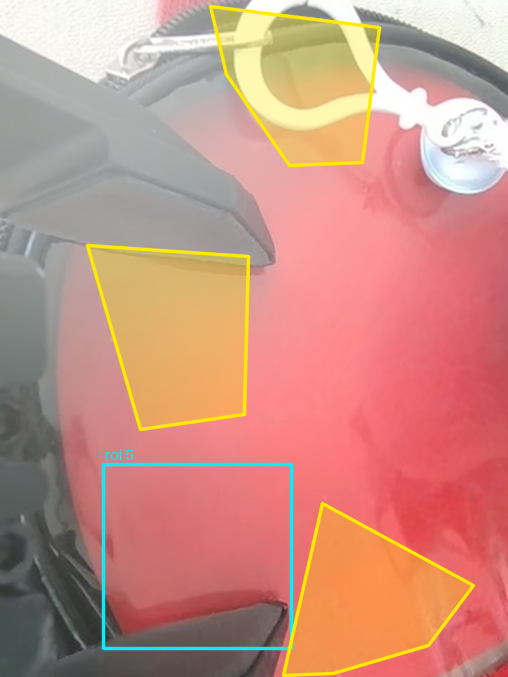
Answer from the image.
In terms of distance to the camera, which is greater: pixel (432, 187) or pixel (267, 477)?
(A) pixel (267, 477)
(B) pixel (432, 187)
B
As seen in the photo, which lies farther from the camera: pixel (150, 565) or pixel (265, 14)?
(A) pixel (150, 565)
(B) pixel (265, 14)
B
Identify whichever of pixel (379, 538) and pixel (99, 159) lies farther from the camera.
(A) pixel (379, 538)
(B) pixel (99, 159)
A
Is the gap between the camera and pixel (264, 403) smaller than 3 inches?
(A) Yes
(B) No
B
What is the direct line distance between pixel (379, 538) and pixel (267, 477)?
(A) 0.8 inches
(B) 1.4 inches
B
